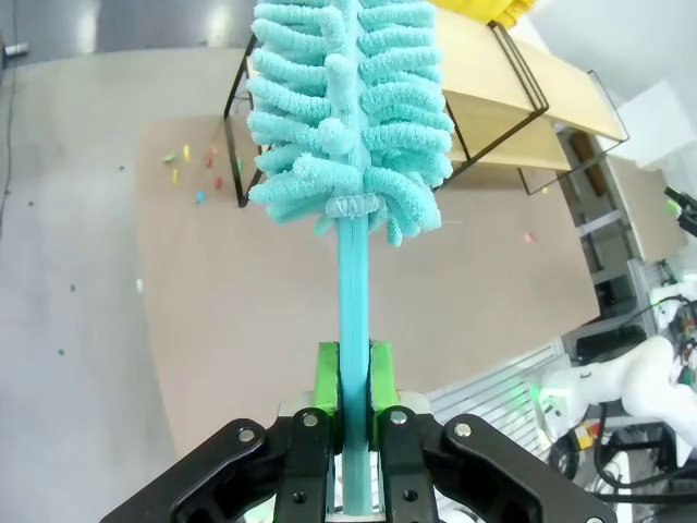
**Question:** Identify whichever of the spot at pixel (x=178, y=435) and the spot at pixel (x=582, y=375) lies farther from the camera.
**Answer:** The spot at pixel (x=582, y=375) lies farther out.

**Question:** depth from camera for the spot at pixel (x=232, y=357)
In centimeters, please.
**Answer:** Roughly 58.6 cm from the viewpoint.

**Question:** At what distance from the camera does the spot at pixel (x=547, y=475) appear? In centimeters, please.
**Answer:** The depth is 8.1 cm.

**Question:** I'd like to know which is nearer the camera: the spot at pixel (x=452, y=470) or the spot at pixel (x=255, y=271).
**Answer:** That's the spot at pixel (x=452, y=470).

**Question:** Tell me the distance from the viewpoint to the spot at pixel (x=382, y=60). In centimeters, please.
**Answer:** Roughly 11.9 cm from the viewpoint.

